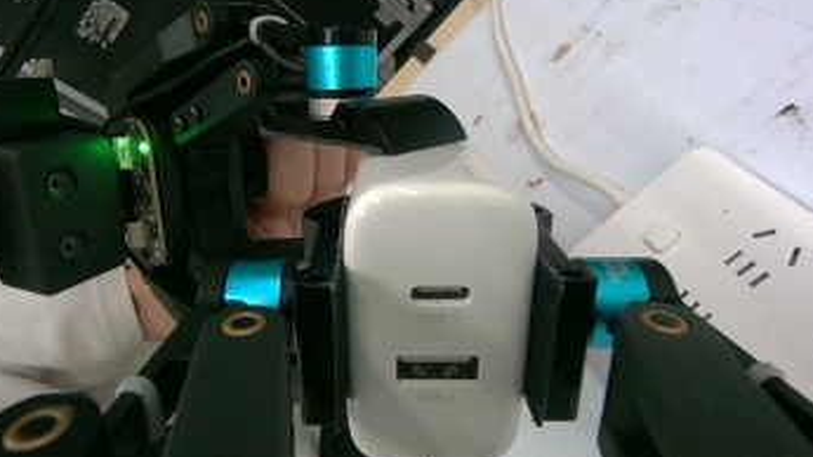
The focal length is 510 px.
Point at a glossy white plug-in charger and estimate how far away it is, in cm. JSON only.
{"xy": [441, 222], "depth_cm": 8.1}
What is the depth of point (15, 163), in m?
0.14
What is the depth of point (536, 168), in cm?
34.2
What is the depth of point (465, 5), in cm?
54.6
